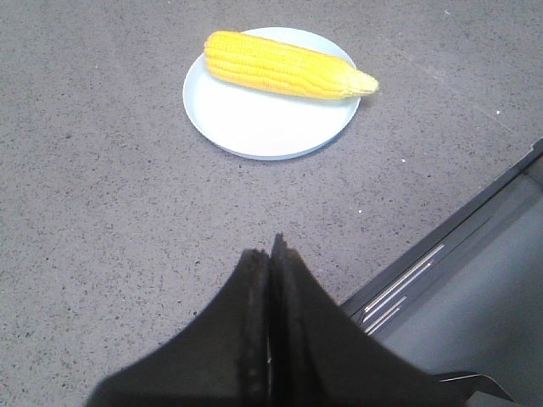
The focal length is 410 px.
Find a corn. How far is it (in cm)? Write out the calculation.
Location: (240, 58)
Endpoints: (205, 50), (376, 89)
Size in pixels = sqrt((376 - 205)**2 + (89 - 50)**2) = 175 px
Real size ~ 17.6 cm
Distance = focal length * real size / size in pixels = 410 * 17.6 / 175 = 41.2 cm
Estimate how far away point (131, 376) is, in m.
0.061
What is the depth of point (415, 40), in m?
0.486
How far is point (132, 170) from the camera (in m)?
0.399
